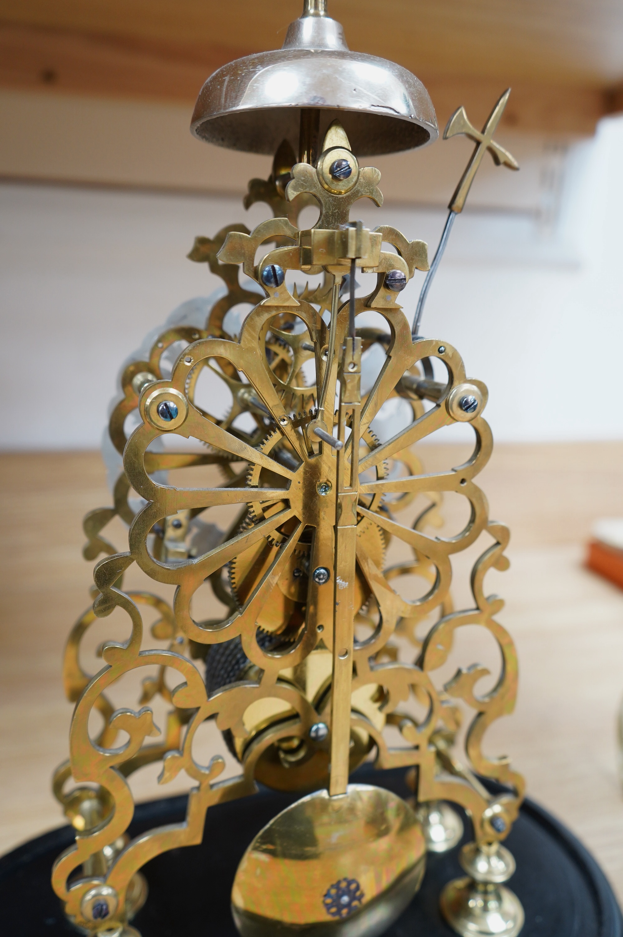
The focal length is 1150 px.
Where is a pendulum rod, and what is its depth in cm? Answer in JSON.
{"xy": [344, 562], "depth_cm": 38.1}
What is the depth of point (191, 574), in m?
0.370
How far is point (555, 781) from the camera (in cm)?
56.2
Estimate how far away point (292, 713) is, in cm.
41.1
